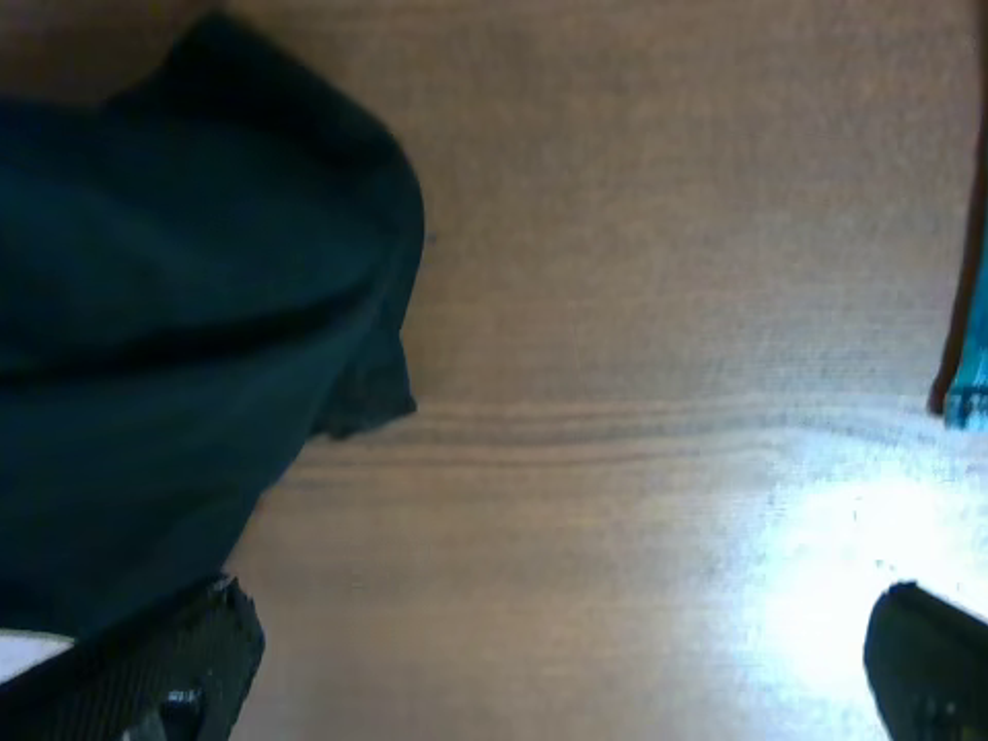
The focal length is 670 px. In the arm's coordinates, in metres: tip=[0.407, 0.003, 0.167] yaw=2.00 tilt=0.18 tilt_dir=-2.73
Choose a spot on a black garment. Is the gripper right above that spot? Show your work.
Black garment: pixel (167, 237)
Going straight down, the gripper lands at: (563, 348)
Error right in the image ≈ -0.111 m
Error up in the image ≈ 0.046 m
Image right, in the arm's axes = (cos(yaw), sin(yaw)) = (cos(2.00), sin(2.00)) = (-0.416, 0.909)
Image up, in the arm's axes = (-sin(yaw), cos(yaw)) = (-0.909, -0.416)
Move = error right × image right + error up × image up = -0.111 × (-0.416, 0.909) + 0.046 × (-0.909, -0.416) = (0.004, -0.120) m
Target = tip + move = (0.407, 0.003) + (0.004, -0.120) = (0.411, -0.117) m
Length of the move = √(0.004² + (-0.120)²) = 0.120 m
Lined up (within 0.02 m)? 0.120 ≥ 0.02, so no
